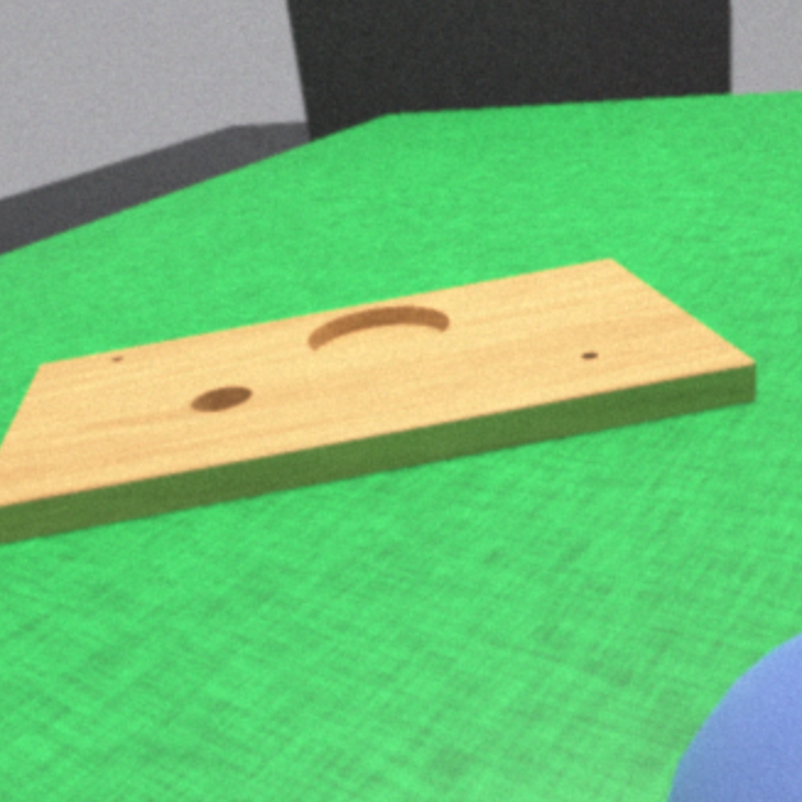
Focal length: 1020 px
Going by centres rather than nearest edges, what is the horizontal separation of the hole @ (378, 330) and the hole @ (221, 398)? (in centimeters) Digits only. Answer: 5.9
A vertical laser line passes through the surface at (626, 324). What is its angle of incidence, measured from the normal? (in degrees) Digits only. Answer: 0
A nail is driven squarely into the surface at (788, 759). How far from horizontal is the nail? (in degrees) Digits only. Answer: 53
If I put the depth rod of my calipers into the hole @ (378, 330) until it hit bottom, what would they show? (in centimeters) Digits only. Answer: 0.7
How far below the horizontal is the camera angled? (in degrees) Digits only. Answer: 23
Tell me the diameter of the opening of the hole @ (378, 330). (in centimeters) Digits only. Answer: 4.4
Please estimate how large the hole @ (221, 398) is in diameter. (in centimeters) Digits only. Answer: 1.8
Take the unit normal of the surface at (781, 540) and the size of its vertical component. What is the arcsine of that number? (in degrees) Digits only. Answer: 90
